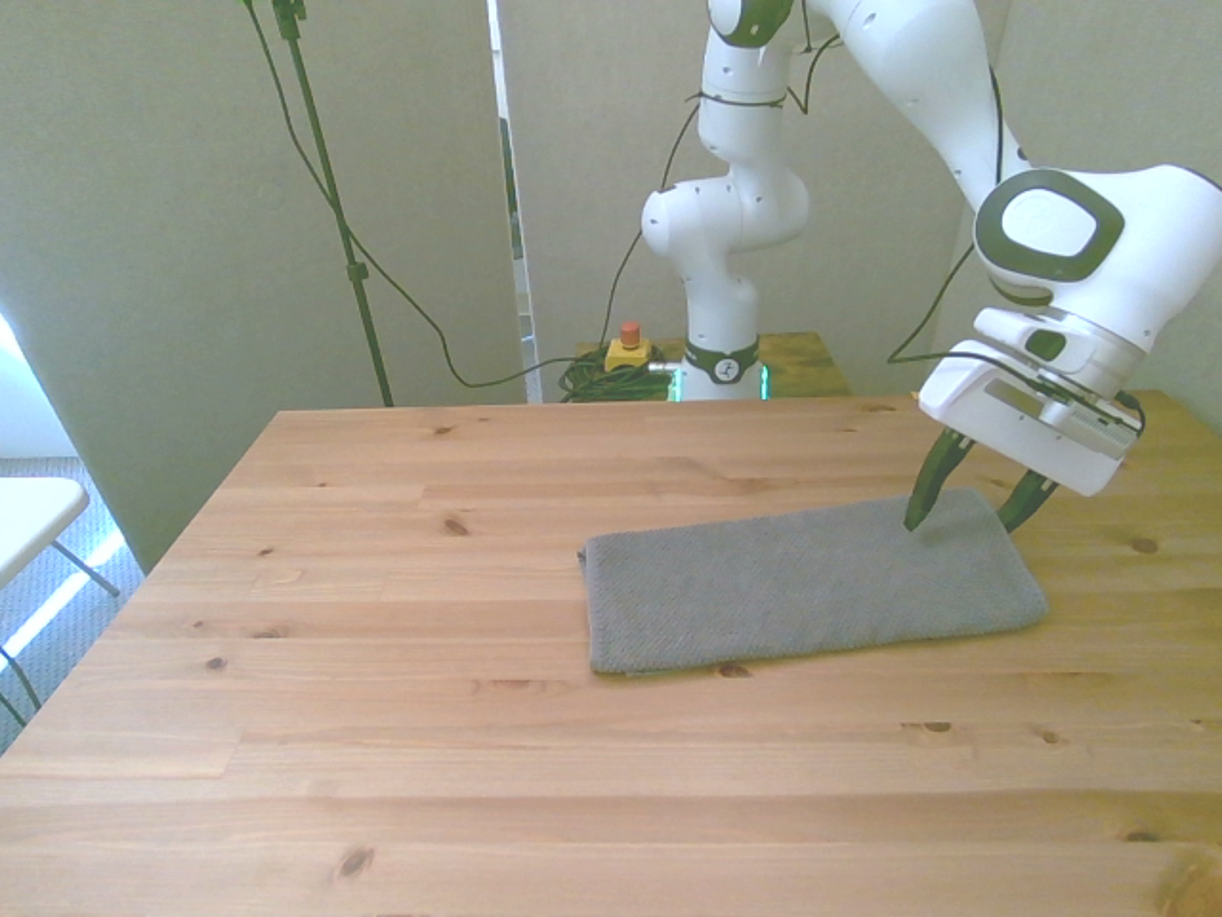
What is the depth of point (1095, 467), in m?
0.663
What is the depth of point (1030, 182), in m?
0.607
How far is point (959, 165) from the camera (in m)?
0.745
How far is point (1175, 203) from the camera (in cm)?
56.7
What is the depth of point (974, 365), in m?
0.607
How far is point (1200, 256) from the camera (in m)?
0.567
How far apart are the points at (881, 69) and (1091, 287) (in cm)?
27.7
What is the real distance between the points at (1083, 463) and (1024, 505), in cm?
6.0
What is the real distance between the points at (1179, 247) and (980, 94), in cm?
24.8
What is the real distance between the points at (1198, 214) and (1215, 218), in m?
0.012
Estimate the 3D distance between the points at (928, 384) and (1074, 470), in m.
0.158
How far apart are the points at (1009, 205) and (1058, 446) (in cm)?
21.1
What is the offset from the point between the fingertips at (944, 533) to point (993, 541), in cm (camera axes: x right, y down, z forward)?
4.4, 0.7, -0.4
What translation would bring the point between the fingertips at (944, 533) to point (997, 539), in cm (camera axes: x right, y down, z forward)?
4.7, 0.5, -0.5
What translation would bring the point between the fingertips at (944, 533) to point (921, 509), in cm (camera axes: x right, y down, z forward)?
-3.3, -2.5, -2.7
